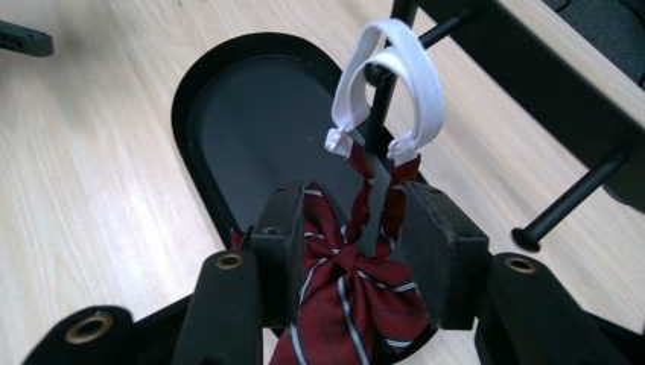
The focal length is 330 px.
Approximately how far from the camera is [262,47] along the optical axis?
323mm

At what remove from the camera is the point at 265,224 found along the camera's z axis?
3.02 inches

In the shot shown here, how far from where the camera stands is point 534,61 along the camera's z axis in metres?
0.10

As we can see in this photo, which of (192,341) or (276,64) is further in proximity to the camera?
(276,64)

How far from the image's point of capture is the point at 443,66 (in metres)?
0.33

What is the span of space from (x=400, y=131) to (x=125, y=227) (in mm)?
256

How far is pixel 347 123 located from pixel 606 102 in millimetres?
88

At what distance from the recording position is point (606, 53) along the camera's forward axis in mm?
1182

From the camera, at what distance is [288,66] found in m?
0.33

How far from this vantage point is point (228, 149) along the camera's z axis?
0.988 feet

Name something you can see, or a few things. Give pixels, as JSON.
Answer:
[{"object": "dark red striped bow tie", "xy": [343, 297]}]

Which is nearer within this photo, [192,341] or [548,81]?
[192,341]

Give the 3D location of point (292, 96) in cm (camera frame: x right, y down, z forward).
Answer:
(-2.8, -8.2, 31.8)

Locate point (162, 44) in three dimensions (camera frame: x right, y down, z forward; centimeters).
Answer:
(-16.9, -14.5, 34.8)

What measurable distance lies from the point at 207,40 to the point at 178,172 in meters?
0.15

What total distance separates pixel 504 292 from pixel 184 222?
26.6 cm

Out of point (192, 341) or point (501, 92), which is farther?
point (501, 92)

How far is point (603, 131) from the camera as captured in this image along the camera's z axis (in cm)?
9.8
